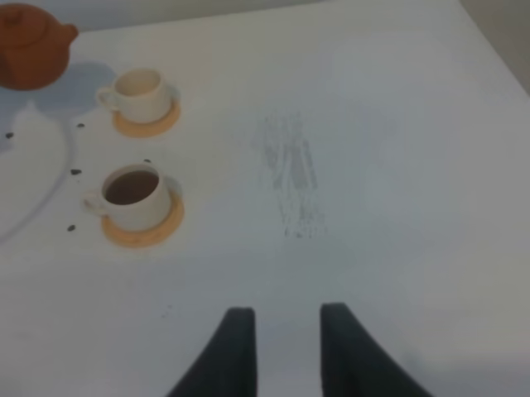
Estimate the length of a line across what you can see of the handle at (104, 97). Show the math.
Actual size ≈ 2.3 cm
Edge pixels: (102, 88), (109, 110)
Size in the image = √((109 − 102)² + (110 − 88)²) = 23 px
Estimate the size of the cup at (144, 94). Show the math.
Actual size ≈ 5.9 cm
Edge pixels: (117, 111), (166, 81)
Size in the image = √((166 − 117)² + (111 − 81)²) = 57 px
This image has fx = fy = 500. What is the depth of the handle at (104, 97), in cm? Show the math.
Depth = focal length × actual size ÷ size in the image = 500 × 2.3 ÷ 23 = 50.0 cm
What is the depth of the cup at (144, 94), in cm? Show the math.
Depth = focal length × actual size ÷ size in the image = 500 × 5.9 ÷ 57 = 51.8 cm
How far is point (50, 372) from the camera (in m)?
0.090
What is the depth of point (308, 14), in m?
0.648
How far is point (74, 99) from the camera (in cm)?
56.6
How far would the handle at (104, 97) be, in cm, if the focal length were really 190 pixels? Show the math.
Depth = focal length × actual size ÷ size in the image = 190 × 2.3 ÷ 23 = 19.0 cm
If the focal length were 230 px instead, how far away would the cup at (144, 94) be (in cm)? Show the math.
Depth = focal length × actual size ÷ size in the image = 230 × 5.9 ÷ 57 = 23.8 cm
